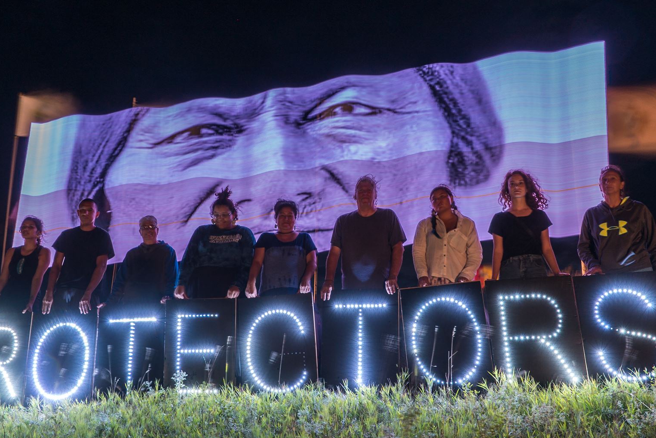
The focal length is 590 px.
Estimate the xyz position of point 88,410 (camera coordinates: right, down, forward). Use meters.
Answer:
(-1.78, 1.43, 4.28)

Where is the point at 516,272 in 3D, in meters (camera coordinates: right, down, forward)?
(1.55, 0.44, 4.98)

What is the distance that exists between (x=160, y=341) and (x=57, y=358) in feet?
3.47

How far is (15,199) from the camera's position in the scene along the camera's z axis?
10.1m

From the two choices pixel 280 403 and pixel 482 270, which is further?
pixel 482 270

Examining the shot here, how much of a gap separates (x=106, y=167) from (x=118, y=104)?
1.69 m

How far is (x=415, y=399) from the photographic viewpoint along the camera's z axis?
407cm

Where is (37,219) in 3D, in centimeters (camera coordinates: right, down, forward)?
(-324, 0, 641)

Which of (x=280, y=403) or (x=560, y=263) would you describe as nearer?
(x=280, y=403)

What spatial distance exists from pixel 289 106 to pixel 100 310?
490 centimetres

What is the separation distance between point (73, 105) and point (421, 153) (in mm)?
6545

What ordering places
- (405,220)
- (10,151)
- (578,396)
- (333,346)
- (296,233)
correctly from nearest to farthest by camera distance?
1. (578,396)
2. (333,346)
3. (296,233)
4. (405,220)
5. (10,151)

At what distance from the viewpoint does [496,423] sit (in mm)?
3213

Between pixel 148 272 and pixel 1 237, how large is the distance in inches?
284

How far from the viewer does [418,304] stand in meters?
4.49

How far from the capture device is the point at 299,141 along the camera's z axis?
884cm

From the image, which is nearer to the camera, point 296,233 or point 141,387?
point 141,387

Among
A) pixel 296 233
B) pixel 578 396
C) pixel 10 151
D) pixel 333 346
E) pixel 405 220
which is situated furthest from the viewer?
pixel 10 151

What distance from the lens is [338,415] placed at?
368 cm

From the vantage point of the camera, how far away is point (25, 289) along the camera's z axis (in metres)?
6.25

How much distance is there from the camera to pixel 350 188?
836cm

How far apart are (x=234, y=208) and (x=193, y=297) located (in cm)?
100

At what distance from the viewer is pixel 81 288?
5974mm
